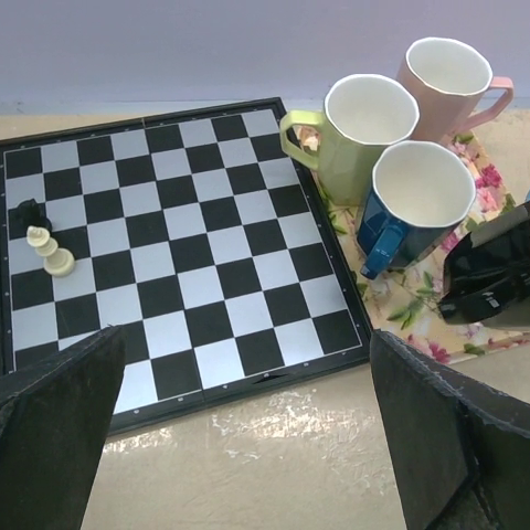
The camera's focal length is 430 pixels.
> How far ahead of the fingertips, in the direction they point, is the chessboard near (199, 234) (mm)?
roughly 219 mm
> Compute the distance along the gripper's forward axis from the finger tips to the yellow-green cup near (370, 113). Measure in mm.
roughly 290 mm
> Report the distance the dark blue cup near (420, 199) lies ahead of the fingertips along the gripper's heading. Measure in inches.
roughly 8.3 in
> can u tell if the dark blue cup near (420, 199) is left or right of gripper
right
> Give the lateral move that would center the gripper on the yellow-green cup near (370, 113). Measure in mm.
right 102 mm
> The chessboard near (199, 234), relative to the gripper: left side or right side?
left
